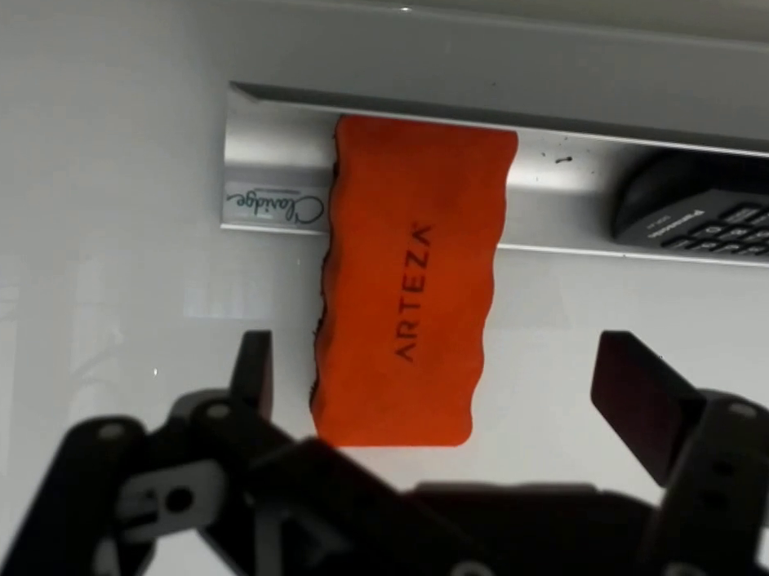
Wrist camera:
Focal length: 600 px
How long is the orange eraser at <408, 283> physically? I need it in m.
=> 0.106 meters.
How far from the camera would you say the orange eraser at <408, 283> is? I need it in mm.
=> The depth is 189 millimeters.
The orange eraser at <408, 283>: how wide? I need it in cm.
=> I'd estimate 5.5 centimeters.
